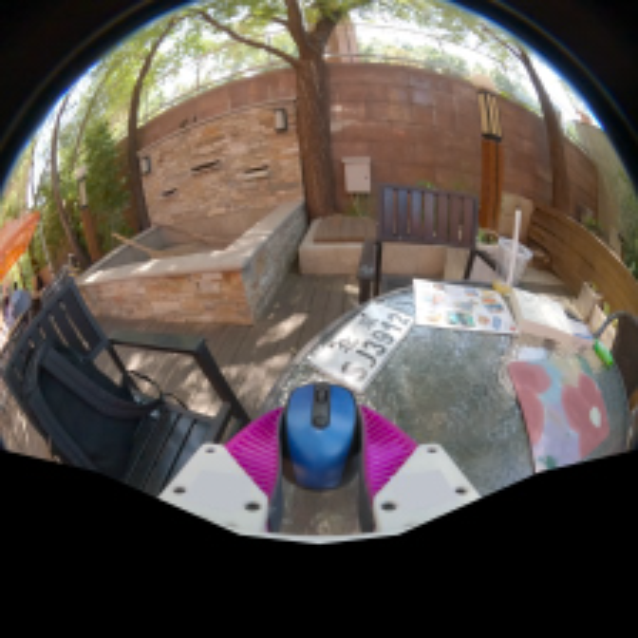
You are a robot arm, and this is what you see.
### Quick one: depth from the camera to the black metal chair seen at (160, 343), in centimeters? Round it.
54

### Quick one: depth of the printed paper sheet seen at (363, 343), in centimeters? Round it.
36

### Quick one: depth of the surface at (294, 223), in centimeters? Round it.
239

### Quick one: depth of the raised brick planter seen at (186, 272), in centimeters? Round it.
143

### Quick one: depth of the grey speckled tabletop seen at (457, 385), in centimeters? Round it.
28

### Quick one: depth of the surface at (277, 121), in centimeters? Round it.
211

